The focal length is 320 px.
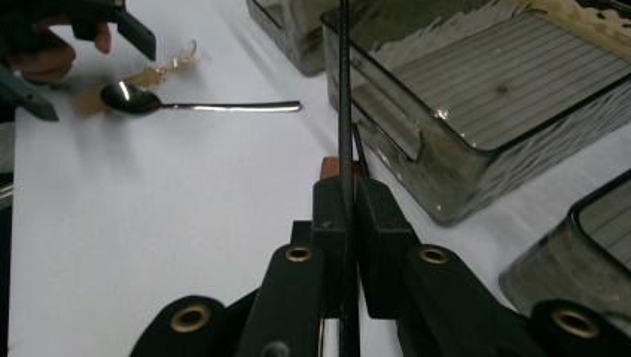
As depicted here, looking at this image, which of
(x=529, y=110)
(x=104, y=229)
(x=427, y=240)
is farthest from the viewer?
(x=529, y=110)

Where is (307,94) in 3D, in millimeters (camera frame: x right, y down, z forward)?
(-7, -76, 293)

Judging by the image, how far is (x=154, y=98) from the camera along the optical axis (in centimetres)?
30.3

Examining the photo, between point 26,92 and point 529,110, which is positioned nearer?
point 26,92

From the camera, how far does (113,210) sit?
240 millimetres

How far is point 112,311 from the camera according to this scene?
19.6cm

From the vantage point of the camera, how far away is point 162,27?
15.37 inches

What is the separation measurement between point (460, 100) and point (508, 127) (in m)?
0.04

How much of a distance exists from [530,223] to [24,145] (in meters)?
0.41

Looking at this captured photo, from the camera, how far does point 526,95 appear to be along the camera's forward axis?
26.4 cm

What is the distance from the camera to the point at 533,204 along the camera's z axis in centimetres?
20.8

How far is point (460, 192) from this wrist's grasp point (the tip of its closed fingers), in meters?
0.09

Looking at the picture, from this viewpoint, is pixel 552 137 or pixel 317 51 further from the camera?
pixel 317 51

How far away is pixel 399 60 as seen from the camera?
0.29m

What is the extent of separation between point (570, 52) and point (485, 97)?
10.3 centimetres

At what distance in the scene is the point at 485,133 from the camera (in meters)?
0.25

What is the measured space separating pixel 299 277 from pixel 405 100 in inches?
5.43

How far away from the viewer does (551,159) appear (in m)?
0.21

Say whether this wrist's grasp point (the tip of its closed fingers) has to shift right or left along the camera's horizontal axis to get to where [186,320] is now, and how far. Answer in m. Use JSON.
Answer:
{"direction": "left", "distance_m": 0.031}

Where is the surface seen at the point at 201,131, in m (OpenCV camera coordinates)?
(-0.098, -0.041, 0.279)

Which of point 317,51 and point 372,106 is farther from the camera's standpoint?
point 317,51

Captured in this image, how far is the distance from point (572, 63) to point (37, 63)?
18.40 inches

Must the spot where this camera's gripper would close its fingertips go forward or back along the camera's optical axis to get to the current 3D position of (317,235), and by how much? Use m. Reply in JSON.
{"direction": "back", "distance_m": 0.039}

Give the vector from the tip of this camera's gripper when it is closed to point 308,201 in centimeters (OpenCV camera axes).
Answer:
(-1.3, 0.9, 11.4)

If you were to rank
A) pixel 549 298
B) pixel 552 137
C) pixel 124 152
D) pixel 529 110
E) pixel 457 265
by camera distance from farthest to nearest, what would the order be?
pixel 124 152 > pixel 529 110 > pixel 552 137 > pixel 549 298 > pixel 457 265

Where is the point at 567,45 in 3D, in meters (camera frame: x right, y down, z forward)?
(0.233, -0.123, 0.296)

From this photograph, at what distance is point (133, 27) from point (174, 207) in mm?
160
